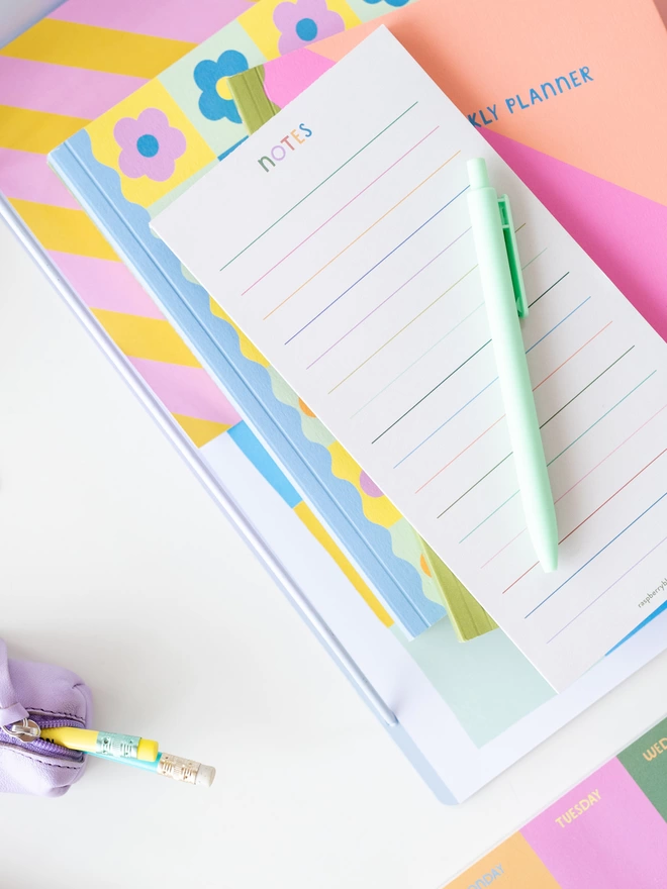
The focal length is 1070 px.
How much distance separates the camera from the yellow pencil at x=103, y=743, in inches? 15.0
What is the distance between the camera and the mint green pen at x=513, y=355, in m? 0.361
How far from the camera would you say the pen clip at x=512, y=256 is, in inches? 14.5
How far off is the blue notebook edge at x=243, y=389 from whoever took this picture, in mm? 383
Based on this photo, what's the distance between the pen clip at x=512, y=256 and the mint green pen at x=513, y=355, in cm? 3.5
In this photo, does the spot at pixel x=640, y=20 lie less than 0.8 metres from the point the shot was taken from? Yes
